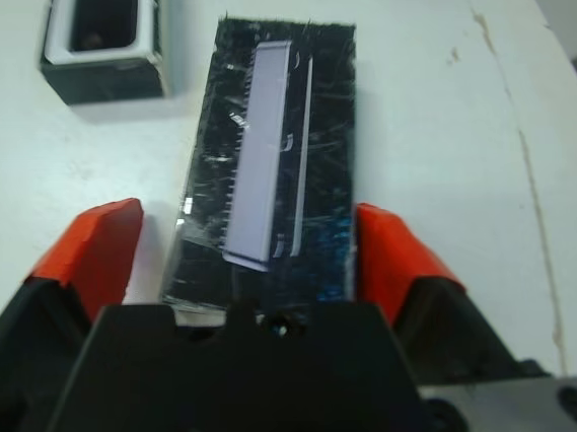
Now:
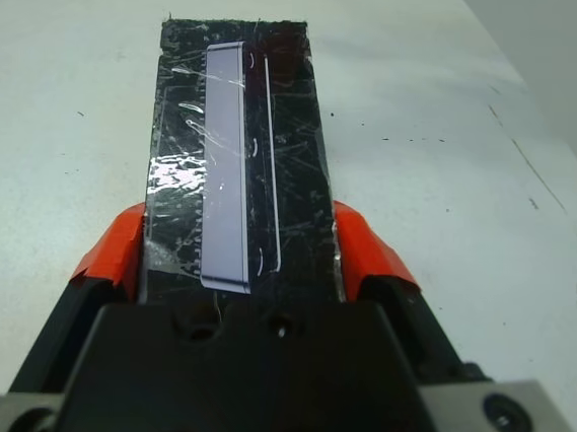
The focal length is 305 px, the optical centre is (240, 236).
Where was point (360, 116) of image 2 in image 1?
out of view
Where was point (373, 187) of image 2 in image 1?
[246, 0]
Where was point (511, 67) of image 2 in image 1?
out of view
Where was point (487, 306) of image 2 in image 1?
hidden
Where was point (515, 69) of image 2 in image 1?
out of view
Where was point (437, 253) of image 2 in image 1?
hidden
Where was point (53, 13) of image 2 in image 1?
out of view
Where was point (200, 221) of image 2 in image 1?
moved
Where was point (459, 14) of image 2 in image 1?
out of view
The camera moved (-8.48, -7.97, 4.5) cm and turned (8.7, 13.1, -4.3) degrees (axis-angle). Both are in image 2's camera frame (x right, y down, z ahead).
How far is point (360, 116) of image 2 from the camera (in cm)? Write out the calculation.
Match in image 1: out of view, so can't triangulate
Estimated depth: about 15.4 cm
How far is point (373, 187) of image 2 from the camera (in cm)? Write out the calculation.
Match in image 1: (246, 0)
Lens distortion: small
With the camera's turn undone = (246, 0) rotated by (-8.7, -13.1, 4.3) degrees = (193, 63)
Shift in x = 193 - 373 = -180 px
Pixels from centre = 193 - 240 = -47 px
Depth = (focal length * move right - pixels from centre * move ahead) / shift = (305 * (-8.48) - (-47) * 4.5) / (-180) = (-2586.4 - (-211.5)) / (-180) = -2374.9 / (-180) = 13.2 cm
